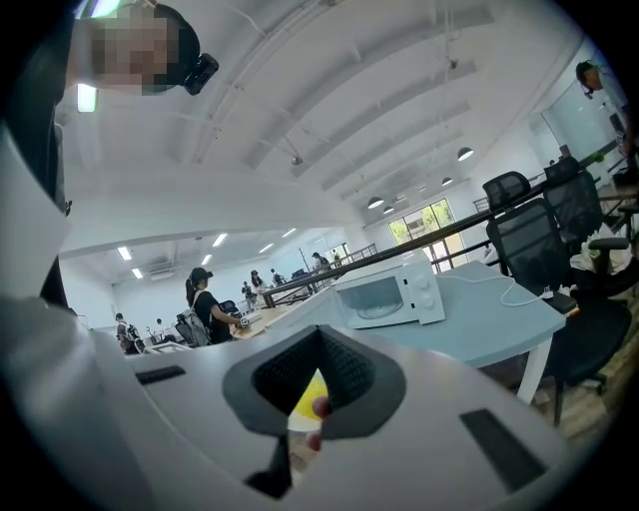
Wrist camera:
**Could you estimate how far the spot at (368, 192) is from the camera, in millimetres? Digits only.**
5925

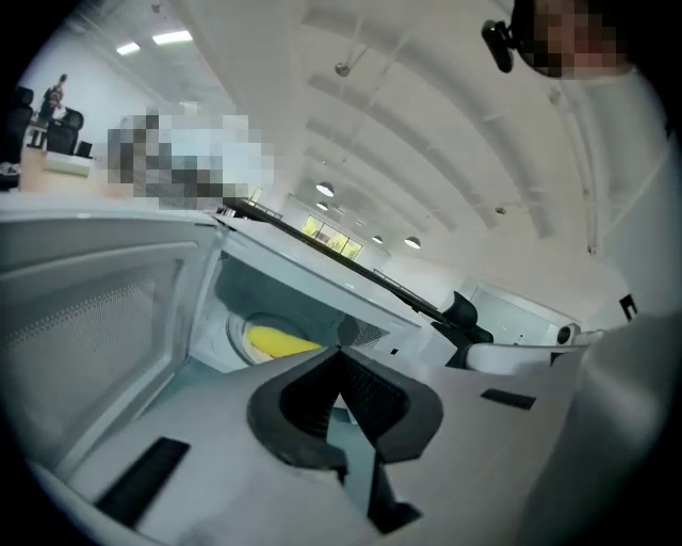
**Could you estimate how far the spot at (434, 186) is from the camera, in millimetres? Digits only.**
3561

